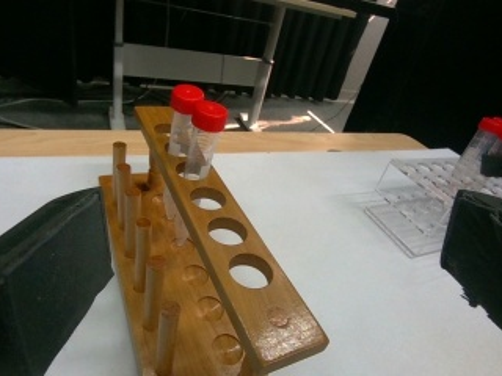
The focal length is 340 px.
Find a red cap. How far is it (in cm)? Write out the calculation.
Position in the image: (209, 116)
Edges: (195, 112), (225, 120)
Size in pixels = sqrt((225 - 195)^2 + (120 - 112)^2) = 31 px
Physical size ≈ 1.9 cm
Distance from the camera = focal length * physical size / size in pixels = 340 * 1.9 / 31 = 20.8 cm
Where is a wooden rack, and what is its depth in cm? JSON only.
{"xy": [217, 326], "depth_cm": 22.1}
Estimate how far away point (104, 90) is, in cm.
200.4
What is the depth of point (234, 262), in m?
0.179
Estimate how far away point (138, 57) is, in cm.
158.7
